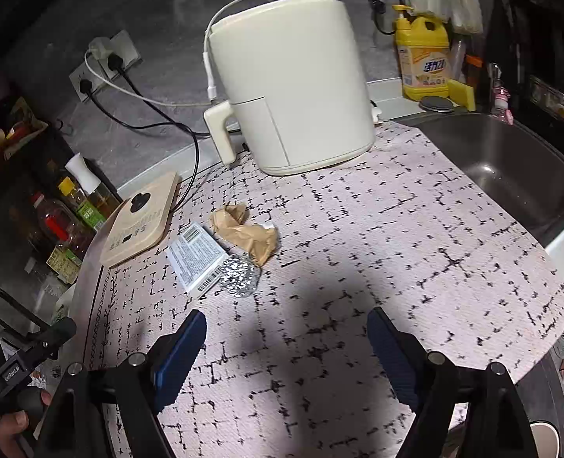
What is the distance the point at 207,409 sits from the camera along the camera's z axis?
0.555 ft

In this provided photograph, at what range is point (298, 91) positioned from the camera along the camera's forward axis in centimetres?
26.0

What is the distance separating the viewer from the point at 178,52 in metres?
0.36

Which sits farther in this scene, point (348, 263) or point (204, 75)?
point (204, 75)

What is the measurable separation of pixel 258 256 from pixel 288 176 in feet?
0.52

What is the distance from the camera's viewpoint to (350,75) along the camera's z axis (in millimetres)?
256

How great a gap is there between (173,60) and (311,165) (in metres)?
0.37

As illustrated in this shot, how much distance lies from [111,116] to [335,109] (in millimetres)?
480

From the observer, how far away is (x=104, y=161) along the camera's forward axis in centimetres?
46.7

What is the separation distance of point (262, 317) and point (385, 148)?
0.993 ft

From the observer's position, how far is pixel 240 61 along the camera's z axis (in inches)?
9.16

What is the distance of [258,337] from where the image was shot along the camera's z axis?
0.21 meters

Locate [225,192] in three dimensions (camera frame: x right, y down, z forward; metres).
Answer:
(-0.096, -0.062, 0.400)

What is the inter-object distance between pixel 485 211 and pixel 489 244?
54mm

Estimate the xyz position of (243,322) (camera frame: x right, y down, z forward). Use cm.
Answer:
(-3.9, 9.2, 22.6)

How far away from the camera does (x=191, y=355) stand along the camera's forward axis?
0.09 m

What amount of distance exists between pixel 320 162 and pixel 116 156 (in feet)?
1.60

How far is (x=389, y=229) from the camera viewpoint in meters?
0.24

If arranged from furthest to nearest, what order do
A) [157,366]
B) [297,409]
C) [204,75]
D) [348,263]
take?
1. [204,75]
2. [348,263]
3. [297,409]
4. [157,366]

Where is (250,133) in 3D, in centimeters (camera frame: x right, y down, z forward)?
(-4.5, -13.7, 32.5)

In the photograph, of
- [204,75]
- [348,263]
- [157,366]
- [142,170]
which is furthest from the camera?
[142,170]

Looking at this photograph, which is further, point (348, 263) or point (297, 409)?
point (348, 263)

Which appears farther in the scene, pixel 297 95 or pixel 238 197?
pixel 238 197
